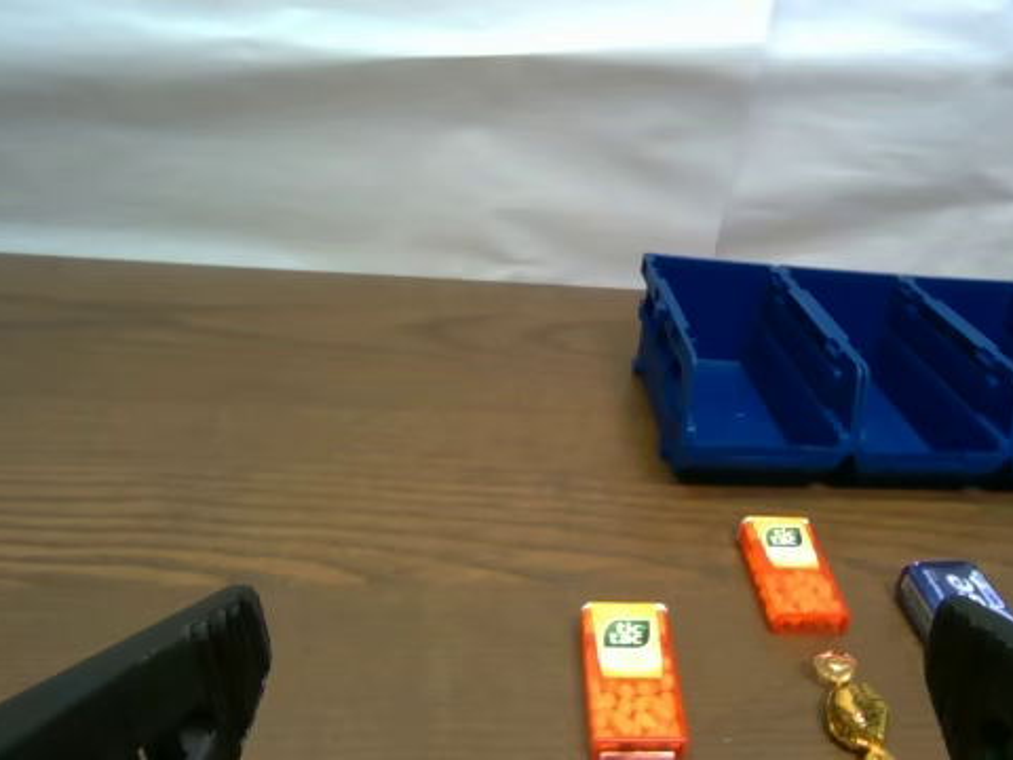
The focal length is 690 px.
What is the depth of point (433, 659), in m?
0.282
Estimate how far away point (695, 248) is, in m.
0.615
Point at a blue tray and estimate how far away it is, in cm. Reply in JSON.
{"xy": [824, 370], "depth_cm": 40.2}
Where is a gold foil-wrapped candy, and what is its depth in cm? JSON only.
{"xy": [857, 708], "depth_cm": 27.1}
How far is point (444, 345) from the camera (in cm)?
50.8
